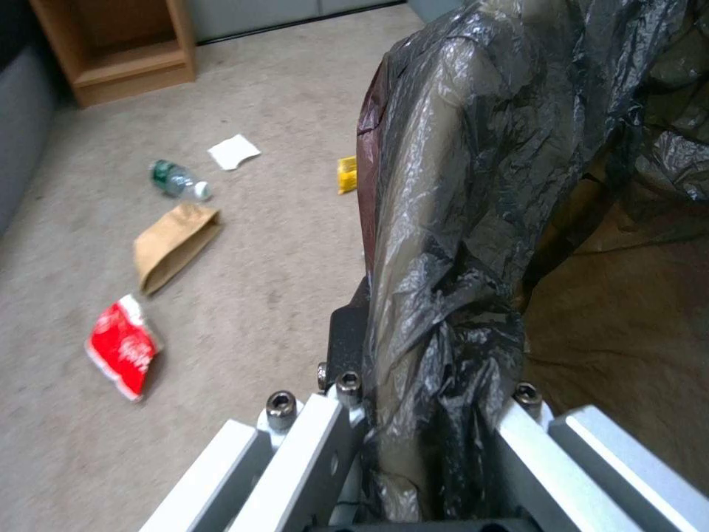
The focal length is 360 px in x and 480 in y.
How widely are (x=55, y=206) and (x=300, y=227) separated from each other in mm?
637

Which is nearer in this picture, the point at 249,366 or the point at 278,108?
the point at 249,366

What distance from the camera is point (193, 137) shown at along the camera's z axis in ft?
3.411

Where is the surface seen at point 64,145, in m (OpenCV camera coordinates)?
(-0.838, -0.266, 1.037)

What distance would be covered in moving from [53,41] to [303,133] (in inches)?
31.40

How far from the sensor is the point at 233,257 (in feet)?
2.467

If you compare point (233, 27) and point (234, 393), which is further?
point (233, 27)

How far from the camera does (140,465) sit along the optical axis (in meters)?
0.526

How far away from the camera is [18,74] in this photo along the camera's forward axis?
967 millimetres

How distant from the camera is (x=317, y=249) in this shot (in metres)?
0.749

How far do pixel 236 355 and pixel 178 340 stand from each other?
0.114 m

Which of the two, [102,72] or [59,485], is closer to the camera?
[59,485]

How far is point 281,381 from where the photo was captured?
0.582m

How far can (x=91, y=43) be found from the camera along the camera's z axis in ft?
4.143

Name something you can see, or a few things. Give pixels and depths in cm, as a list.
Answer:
- brown bag [174,244]: 71.1 cm
- red wrapper [121,354]: 59.9 cm
- green bottle [176,179]: 88.0 cm
- white scrap [233,152]: 98.0 cm

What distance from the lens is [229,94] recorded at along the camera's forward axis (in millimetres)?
1176

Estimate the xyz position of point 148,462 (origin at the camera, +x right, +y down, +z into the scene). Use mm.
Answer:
(-303, 214, 528)

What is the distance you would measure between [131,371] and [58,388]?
14.7cm
